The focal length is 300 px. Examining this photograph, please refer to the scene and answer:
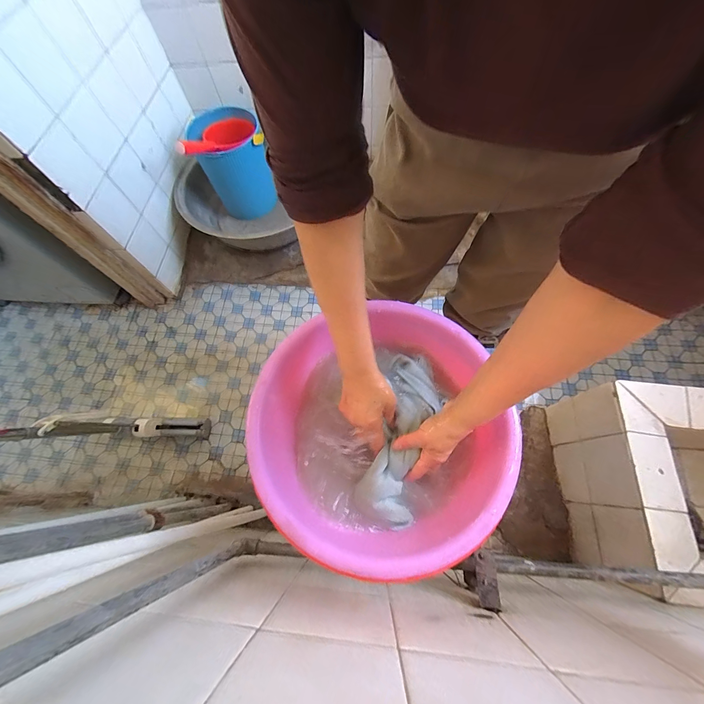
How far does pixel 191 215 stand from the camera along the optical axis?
3.882 feet

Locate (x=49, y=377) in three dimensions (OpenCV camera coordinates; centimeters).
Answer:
(-114.7, 9.8, 113.0)

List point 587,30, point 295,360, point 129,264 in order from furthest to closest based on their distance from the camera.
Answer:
point 129,264 → point 295,360 → point 587,30

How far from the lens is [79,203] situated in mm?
837

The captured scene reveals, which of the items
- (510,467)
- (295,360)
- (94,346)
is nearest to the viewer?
(510,467)

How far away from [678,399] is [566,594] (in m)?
0.524

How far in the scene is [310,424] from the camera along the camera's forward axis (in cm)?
48.7

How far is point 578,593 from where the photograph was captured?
56.0cm

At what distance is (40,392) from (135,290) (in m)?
0.501

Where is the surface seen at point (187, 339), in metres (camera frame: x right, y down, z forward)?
(-0.659, -0.050, 1.196)

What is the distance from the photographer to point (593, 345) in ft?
0.811

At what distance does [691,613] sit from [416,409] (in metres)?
0.682

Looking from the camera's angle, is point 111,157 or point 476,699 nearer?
point 476,699

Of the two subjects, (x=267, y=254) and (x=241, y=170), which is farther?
(x=267, y=254)

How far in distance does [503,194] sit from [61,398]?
1.491m

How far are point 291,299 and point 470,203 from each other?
91.0cm

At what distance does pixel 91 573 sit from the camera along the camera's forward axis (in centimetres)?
34.8

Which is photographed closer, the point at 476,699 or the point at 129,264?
the point at 476,699

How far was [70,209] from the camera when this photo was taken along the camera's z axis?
847mm

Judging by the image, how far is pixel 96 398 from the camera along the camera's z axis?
1094 millimetres

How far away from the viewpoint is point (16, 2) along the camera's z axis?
659 millimetres

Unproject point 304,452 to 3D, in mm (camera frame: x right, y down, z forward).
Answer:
(-75, 158, 467)

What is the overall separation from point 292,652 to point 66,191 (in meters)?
1.129
